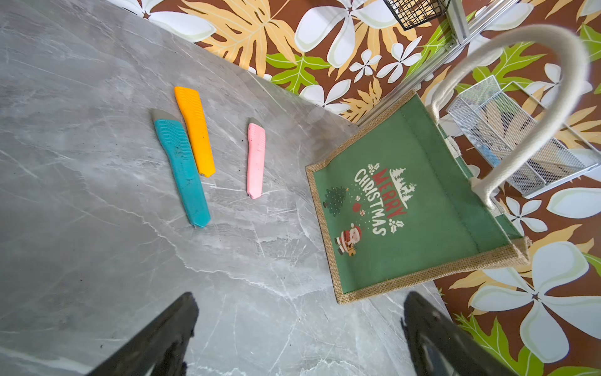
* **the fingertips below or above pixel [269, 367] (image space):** above
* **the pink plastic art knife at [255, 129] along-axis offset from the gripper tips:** 32.4 cm
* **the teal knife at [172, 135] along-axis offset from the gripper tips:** 20.8 cm
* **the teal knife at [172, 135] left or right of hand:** left
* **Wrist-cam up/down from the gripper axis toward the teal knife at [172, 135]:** up
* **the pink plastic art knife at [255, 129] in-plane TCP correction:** 7.9 cm left, 0.0 cm up
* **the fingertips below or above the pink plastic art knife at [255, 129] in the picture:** below
